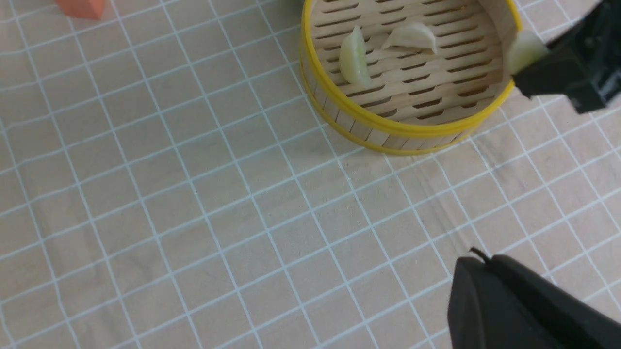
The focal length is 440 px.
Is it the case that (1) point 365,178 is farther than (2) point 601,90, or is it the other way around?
(1) point 365,178

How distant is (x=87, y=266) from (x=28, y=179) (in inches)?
4.07

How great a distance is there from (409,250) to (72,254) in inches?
12.79

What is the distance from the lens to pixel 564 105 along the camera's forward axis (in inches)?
20.74

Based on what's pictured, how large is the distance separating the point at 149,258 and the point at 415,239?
263 millimetres

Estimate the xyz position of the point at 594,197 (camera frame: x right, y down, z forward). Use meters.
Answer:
(0.317, 0.019, 0.496)

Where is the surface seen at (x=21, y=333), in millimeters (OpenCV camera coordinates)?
(-259, 136, 388)

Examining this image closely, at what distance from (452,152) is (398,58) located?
4.85 inches

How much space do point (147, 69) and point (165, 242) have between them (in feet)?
0.60

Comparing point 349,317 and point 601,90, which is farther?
point 349,317

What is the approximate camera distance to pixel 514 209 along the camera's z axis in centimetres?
48.1

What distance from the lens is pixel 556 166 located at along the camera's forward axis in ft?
1.65

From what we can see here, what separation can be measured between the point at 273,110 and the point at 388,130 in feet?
0.42

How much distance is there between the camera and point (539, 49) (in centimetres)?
32.6

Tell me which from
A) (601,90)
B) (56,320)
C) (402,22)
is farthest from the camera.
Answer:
(402,22)

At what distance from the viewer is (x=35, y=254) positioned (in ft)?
1.33

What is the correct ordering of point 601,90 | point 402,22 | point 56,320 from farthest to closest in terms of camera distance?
1. point 402,22
2. point 56,320
3. point 601,90

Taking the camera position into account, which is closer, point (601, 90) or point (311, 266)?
point (601, 90)

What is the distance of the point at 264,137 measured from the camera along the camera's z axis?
0.46 meters

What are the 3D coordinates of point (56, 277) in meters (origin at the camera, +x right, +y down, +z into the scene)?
(-0.235, 0.089, 0.402)

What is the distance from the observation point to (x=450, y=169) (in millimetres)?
484

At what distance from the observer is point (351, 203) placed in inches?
17.77

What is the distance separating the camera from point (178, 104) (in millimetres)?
456
